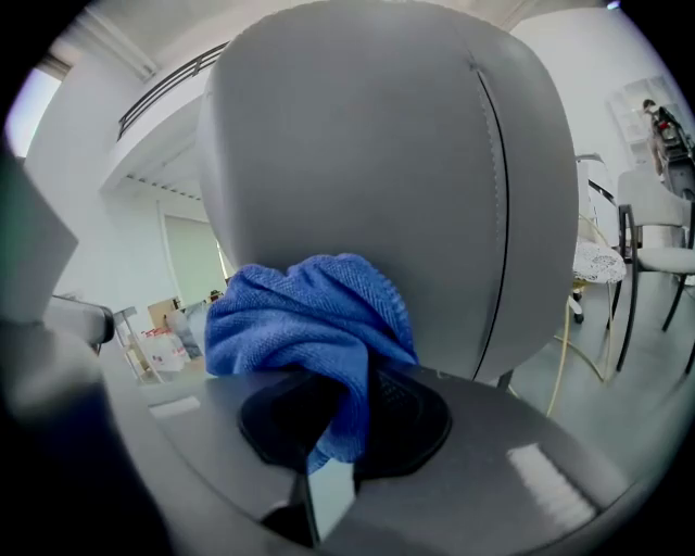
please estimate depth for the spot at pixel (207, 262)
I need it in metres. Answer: Roughly 3.213 m from the viewpoint.
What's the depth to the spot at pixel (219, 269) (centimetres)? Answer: It's roughly 360.1 cm from the lens.
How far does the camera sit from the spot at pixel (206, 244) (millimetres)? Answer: Approximately 3247 mm.
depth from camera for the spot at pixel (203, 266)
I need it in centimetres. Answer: Its depth is about 305.5 cm.
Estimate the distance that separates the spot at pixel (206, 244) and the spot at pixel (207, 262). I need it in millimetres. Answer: Looks like 448 mm.
